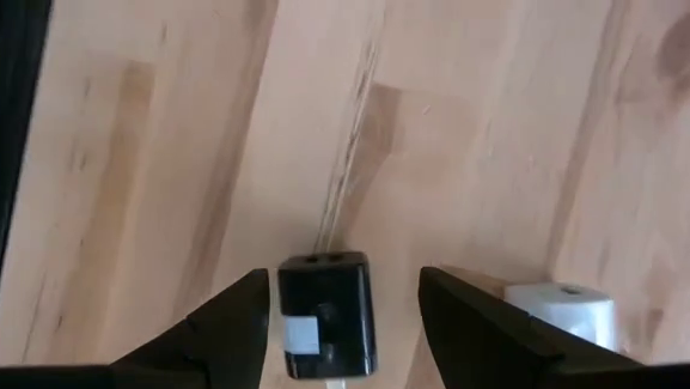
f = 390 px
If the small black block at 327,317 stays put and the white block at 563,312 is nudged so they touch, which way is the white block at 563,312 nudged, left or right, as the camera sees it? left
Someone told to hand over the left one of the small black block at 327,317 and the white block at 563,312, as seen in this photo, gives the small black block at 327,317. Was that wrong? no
